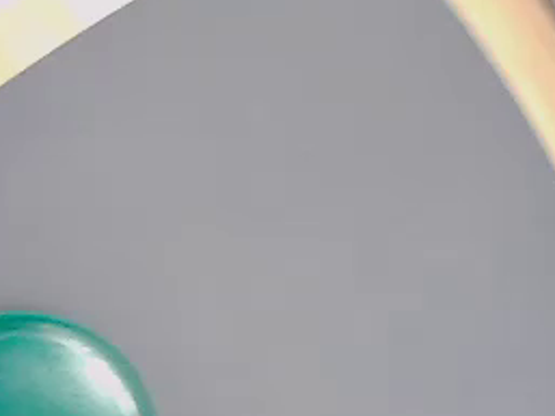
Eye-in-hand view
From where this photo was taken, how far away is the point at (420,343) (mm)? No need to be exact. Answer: 225 mm.
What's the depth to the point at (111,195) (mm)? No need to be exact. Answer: 201 mm.
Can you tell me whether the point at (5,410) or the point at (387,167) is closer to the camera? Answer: The point at (5,410).
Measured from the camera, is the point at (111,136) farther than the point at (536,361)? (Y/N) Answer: N.
